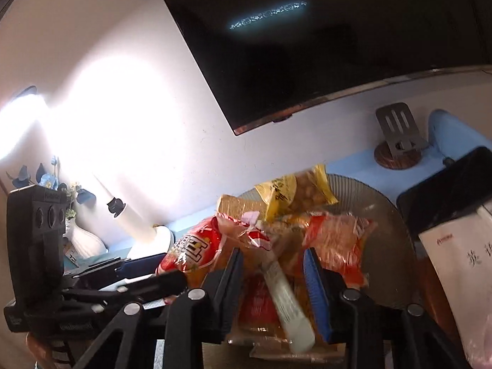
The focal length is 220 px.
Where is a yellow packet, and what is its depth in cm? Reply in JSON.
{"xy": [290, 194], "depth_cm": 24.9}
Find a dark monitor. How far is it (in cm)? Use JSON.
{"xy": [279, 41], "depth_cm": 19.2}
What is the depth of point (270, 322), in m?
0.15
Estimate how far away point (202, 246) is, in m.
0.16
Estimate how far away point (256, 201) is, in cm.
27.3
